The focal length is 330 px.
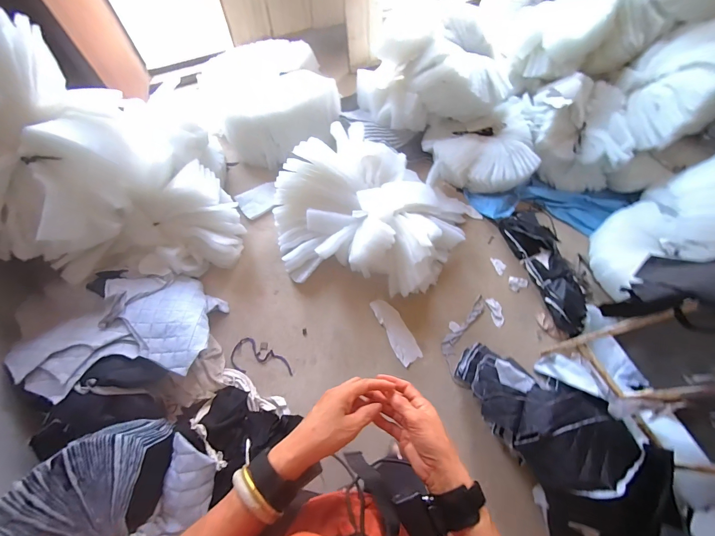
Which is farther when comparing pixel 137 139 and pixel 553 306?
pixel 553 306

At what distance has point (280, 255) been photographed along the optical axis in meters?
1.438

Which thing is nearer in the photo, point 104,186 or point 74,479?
point 74,479

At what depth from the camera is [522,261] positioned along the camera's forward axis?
1.498m

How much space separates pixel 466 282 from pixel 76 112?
1575 millimetres

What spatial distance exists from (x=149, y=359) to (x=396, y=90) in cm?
148.6

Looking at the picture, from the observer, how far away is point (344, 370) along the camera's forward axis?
1300 mm

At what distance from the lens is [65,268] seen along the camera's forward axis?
1.223 meters

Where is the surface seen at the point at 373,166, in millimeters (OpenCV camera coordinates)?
(65, -415, 1331)

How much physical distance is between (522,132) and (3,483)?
227.2 centimetres

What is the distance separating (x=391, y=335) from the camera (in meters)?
1.378

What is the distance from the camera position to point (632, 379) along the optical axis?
4.107 ft

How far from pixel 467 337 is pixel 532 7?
1.539 m

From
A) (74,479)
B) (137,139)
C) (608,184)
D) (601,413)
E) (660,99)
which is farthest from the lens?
(608,184)

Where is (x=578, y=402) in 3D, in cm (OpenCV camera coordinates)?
(70.3, 42.9, 103.6)

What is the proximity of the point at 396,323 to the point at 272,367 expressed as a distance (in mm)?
545

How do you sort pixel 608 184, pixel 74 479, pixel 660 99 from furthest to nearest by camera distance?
pixel 608 184, pixel 660 99, pixel 74 479

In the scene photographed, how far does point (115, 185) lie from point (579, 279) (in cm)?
193.4

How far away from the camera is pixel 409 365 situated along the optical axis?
1329 millimetres

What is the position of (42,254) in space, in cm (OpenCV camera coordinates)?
(-113.1, -4.8, 117.1)

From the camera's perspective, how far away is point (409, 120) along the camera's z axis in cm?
161.3

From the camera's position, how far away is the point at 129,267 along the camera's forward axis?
133.3cm
